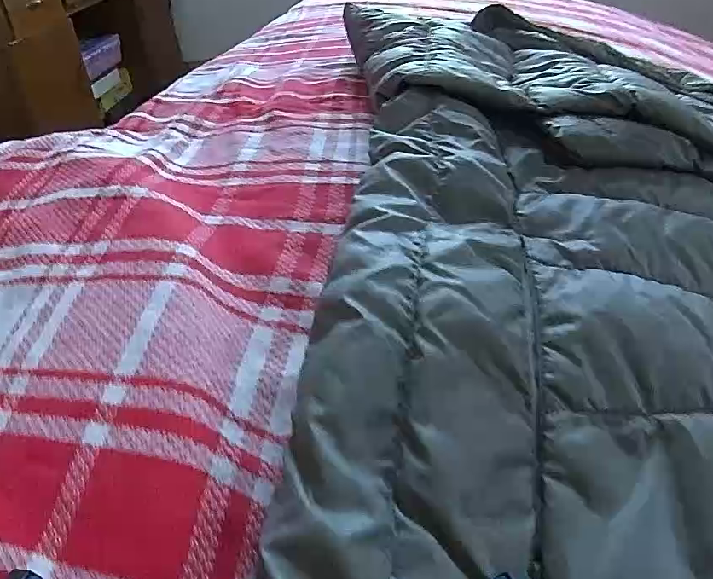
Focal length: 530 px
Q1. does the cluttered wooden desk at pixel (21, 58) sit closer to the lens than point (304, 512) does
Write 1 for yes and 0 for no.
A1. 0

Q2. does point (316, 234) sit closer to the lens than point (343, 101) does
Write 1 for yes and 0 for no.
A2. 1

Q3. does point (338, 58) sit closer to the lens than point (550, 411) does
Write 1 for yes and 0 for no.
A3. 0

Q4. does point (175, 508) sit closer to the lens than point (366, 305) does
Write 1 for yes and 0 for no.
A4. 1

